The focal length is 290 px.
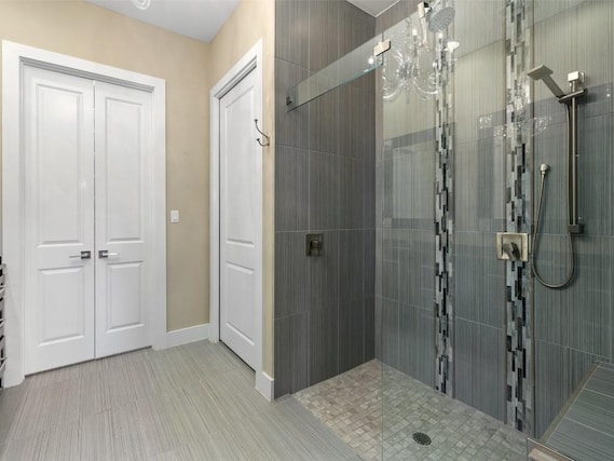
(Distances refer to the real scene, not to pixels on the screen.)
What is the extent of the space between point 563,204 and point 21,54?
355 cm

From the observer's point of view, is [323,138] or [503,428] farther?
[323,138]

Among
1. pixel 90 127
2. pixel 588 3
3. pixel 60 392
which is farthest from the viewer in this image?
pixel 90 127

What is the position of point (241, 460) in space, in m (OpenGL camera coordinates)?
(-0.33, -1.14, -1.43)

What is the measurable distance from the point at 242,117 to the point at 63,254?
5.94ft

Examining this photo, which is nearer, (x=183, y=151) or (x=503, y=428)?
(x=503, y=428)

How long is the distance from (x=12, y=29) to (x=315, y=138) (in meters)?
2.29

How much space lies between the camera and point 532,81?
4.98 ft

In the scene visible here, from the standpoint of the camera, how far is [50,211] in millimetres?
2223

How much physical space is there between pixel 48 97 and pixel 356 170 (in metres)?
2.47

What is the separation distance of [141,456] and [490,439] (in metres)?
1.77

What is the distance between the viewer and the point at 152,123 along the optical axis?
2.62 metres

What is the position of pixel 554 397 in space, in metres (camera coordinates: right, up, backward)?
(1.25, -0.85, -1.49)

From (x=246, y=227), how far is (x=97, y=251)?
129 centimetres

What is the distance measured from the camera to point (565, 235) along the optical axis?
145 centimetres

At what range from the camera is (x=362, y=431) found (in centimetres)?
165

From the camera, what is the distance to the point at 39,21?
2123mm

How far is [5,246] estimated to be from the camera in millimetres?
2012

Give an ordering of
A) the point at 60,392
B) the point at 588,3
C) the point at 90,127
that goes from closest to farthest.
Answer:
the point at 588,3 < the point at 60,392 < the point at 90,127

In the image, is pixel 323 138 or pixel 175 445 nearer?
pixel 175 445

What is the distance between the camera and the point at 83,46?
2294mm

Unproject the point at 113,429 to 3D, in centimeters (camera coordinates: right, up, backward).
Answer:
(-109, -112, -162)

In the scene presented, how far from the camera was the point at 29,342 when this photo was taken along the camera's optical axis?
7.07 ft
